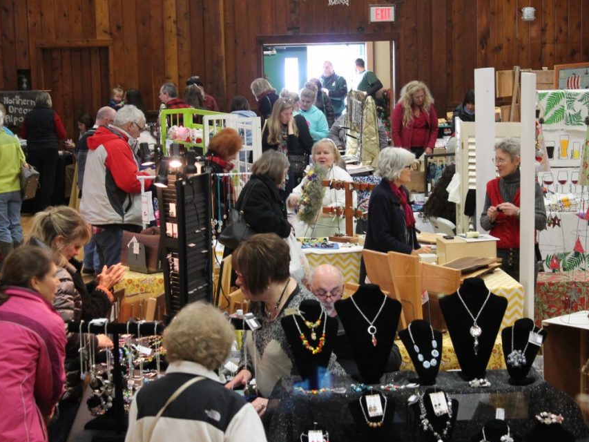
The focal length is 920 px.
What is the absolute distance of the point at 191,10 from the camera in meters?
12.4

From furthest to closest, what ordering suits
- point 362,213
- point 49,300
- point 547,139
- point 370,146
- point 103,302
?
point 370,146 > point 547,139 > point 362,213 > point 103,302 > point 49,300

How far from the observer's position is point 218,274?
538 cm

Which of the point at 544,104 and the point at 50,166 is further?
the point at 50,166

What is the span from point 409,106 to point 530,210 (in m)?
4.14

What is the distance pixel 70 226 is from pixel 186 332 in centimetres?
148

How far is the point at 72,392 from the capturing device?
3660 millimetres

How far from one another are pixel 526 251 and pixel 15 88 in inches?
359

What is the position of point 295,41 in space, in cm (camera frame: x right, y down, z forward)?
(2, -245, 1253)

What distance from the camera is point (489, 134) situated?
606cm

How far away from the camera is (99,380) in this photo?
3.42m

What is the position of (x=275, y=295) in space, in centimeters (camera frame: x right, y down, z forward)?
(-7, 28, 340)

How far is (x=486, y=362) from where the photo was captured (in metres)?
3.54

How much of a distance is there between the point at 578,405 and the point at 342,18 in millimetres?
9544

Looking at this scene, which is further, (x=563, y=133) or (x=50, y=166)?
(x=50, y=166)

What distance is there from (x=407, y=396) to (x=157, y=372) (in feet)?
3.03

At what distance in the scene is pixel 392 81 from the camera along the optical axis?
12728 mm

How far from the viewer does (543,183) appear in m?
6.83

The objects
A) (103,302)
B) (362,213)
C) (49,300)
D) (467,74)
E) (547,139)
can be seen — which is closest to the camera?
(49,300)

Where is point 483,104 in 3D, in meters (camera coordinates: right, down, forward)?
(1.25, -0.77, 6.08)

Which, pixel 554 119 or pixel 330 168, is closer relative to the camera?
pixel 330 168

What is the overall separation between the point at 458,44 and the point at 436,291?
28.0ft

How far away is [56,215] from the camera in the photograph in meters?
3.78
